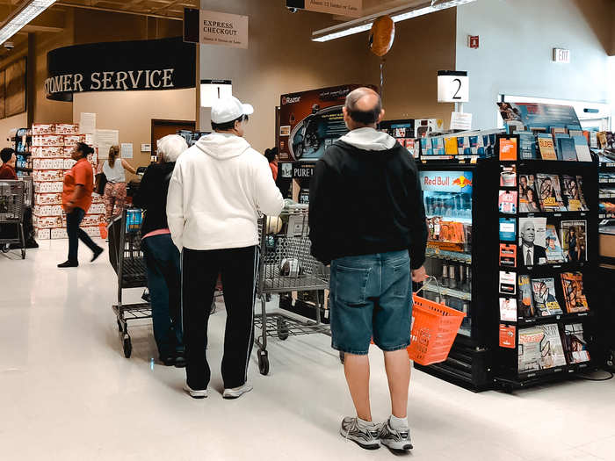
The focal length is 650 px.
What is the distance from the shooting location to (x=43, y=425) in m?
3.49

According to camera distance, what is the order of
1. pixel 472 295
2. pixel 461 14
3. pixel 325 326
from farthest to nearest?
pixel 461 14
pixel 325 326
pixel 472 295

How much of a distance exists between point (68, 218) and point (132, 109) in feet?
22.3

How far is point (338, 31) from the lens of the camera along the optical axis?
10.7 m

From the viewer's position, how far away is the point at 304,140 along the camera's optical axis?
23.2ft

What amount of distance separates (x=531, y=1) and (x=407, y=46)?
7.20ft

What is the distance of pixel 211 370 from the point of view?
14.9ft

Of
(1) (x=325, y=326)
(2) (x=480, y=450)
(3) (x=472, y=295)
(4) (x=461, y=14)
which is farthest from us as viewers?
(4) (x=461, y=14)

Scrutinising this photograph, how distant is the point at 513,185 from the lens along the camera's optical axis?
13.1ft

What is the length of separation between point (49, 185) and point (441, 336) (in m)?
10.7

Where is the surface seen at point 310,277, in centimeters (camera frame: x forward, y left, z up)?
(485, -2, -34)

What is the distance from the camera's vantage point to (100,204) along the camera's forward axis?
512 inches

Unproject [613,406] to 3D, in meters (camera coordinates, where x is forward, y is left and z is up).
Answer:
(3.88, -1.82, -1.05)

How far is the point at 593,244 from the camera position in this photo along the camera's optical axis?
176 inches

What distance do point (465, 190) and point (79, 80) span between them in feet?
37.4

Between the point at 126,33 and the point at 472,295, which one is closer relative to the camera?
the point at 472,295

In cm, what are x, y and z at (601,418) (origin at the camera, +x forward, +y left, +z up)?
(368, -165, -106)

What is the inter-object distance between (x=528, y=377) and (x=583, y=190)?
4.53 ft

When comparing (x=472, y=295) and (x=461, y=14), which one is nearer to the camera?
(x=472, y=295)

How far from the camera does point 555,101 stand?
38.0ft

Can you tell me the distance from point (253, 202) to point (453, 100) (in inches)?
268

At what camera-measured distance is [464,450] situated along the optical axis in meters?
3.21

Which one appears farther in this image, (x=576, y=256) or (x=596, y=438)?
(x=576, y=256)
